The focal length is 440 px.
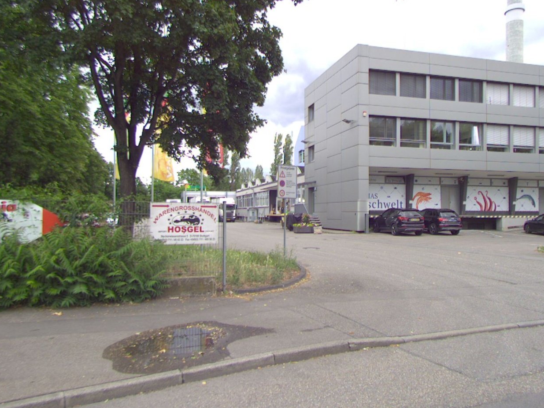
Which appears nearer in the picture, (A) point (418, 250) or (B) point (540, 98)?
(A) point (418, 250)

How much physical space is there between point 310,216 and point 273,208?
28.9 meters

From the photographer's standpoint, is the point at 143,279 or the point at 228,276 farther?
the point at 228,276

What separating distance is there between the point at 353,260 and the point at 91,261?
31.9ft

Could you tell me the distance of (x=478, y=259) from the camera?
14.9 metres

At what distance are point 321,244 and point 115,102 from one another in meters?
13.5

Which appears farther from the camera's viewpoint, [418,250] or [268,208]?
[268,208]

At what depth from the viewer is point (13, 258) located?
6.34m

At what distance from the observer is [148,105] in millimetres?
9257

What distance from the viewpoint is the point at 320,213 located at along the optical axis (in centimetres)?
3700

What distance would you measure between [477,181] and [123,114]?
109 ft

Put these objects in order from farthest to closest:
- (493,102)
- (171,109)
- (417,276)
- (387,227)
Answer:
(493,102)
(387,227)
(417,276)
(171,109)

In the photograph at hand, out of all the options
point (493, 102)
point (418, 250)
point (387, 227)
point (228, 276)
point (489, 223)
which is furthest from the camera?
point (489, 223)

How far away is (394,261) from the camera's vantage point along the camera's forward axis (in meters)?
14.4

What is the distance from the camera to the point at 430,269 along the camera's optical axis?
1246 centimetres

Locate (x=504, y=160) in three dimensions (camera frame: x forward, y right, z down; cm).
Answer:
(3272, 1751, -317)

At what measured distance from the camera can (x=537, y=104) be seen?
33913 millimetres

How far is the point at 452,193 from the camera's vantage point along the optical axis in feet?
115

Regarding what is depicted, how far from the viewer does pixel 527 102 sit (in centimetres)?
3379

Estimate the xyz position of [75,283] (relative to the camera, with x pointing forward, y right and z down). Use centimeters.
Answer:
(671, -299, 116)

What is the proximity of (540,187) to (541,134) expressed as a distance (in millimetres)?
5409

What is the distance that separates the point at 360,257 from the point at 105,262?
10.4 meters

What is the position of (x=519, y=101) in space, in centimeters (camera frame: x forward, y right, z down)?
(3360, 1918, -761)
